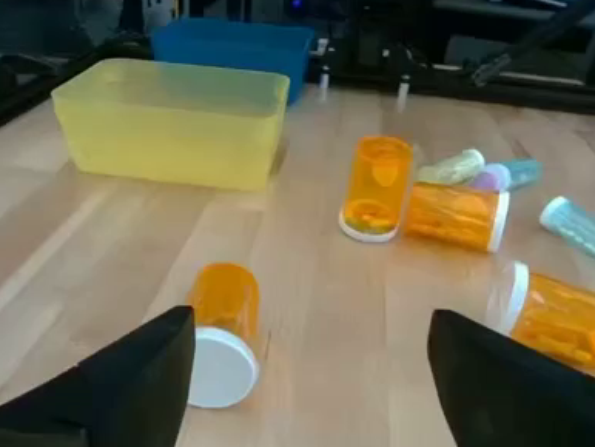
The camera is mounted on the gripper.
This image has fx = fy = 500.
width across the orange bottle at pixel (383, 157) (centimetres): 4.2
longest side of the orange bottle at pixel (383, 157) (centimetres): 8.1
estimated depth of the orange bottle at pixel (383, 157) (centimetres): 36.3
